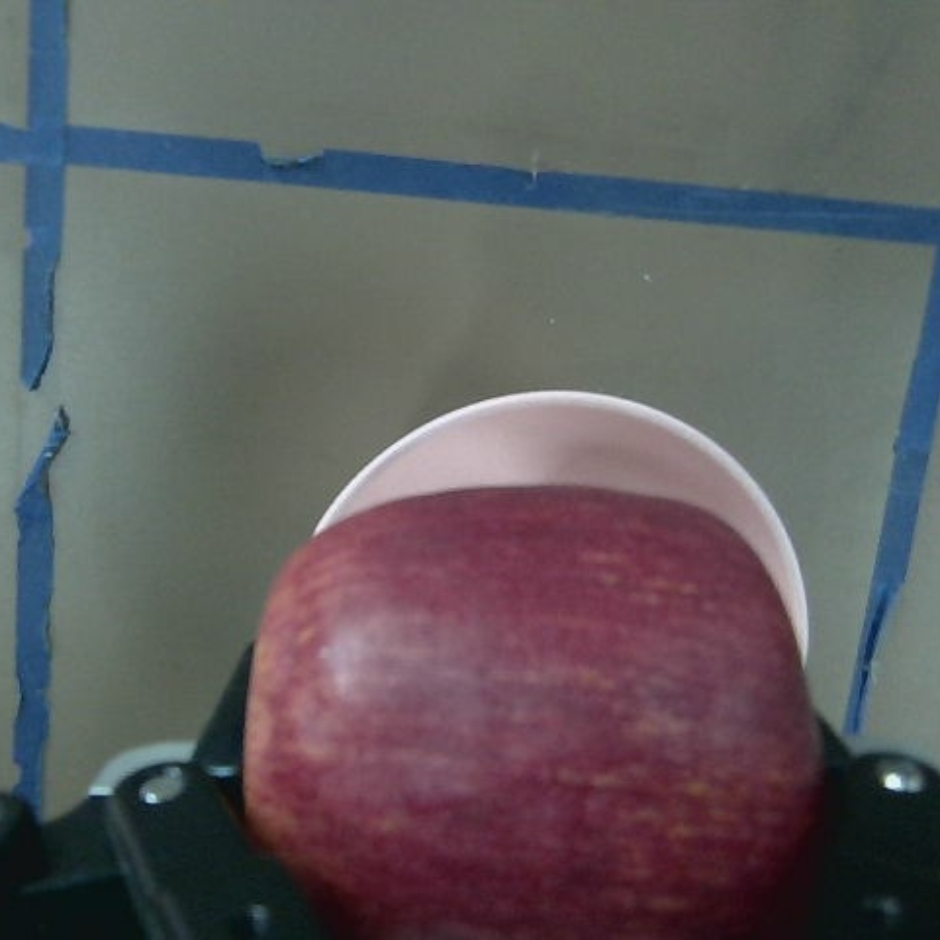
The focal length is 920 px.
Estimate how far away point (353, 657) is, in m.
0.11
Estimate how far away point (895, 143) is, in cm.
24.2
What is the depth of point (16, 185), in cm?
23.3
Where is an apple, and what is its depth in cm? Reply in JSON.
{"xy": [531, 723], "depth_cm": 10.4}
